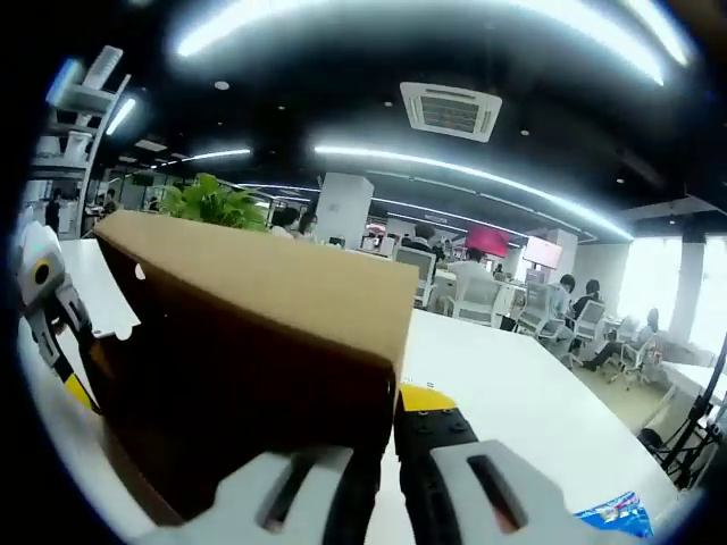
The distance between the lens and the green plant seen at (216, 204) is 0.5 m.
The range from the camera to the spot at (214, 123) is 2.6 m.
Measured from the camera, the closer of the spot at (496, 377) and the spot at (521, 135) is the spot at (496, 377).
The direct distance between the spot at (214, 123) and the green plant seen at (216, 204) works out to 3.9 m.
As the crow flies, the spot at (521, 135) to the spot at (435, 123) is 1.0 m.
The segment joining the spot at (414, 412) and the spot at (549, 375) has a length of 0.7 m.
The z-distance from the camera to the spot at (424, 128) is 2.5 m.
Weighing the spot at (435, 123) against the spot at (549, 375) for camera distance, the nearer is the spot at (549, 375).
